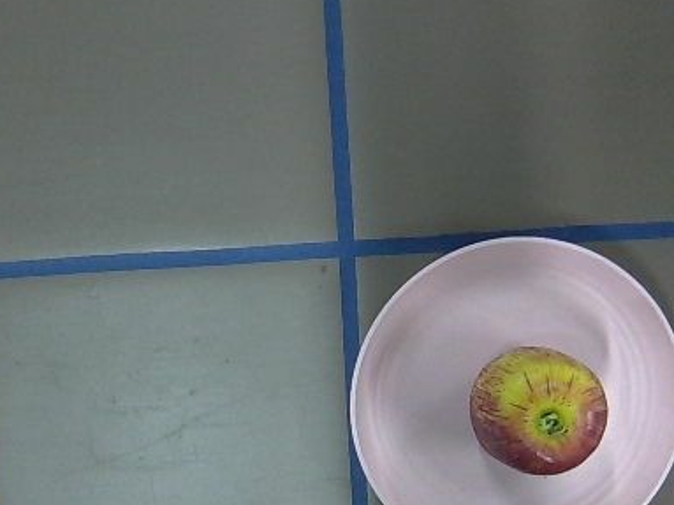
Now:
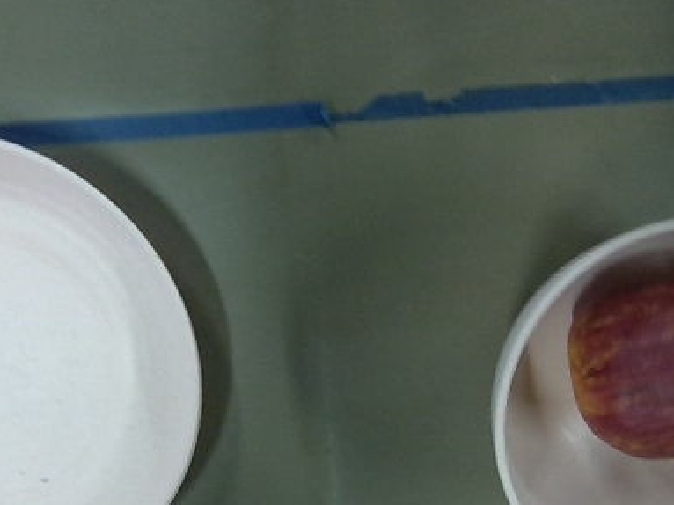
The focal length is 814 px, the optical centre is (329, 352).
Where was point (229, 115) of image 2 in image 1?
out of view
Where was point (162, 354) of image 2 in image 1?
[650, 388]
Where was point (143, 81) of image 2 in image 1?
[645, 199]
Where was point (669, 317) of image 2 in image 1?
out of view
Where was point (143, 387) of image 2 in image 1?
[627, 411]
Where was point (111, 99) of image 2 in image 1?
[622, 211]
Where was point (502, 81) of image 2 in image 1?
out of view
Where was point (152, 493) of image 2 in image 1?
[636, 486]
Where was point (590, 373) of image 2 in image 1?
out of view
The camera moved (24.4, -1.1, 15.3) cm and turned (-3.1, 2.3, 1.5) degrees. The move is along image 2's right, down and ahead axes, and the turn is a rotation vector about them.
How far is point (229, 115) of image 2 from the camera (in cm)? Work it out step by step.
In image 1: out of view, so can't triangulate
Estimated depth ≈ 34.0 cm
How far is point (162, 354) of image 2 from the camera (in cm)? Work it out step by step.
In image 1: (650, 388)
Lens distortion: small
Corrected for the turn = (650, 388) rotated by (3.1, -2.3, -1.5) degrees = (613, 336)
Parallax in x = 613 - 162 = 451 px
Pixels from centre = 613 - 329 = 284 px
Depth = (focal length * move right - pixels from centre * move ahead) / parallax = (814 * 24.4 - 284 * 15.3) / 451 = (19861.6 - 4345.2) / 451 = 15516.4 / 451 = 34.4 cm
